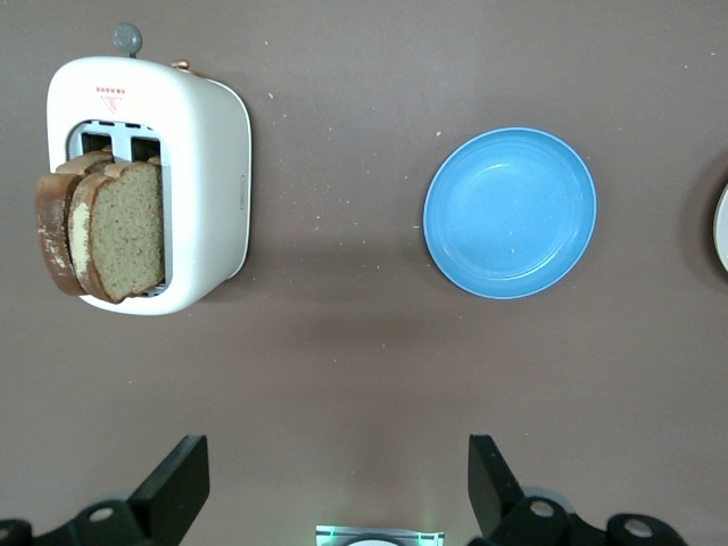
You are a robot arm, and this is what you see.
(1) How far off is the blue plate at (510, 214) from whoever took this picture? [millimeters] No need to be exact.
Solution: 522 mm.
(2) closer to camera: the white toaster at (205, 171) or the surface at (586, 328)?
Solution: The white toaster at (205, 171).
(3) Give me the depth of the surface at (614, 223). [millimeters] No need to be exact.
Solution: 526 mm.
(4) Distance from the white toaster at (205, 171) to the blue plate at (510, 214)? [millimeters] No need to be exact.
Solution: 341 mm.
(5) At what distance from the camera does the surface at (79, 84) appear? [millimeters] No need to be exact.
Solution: 348 mm.
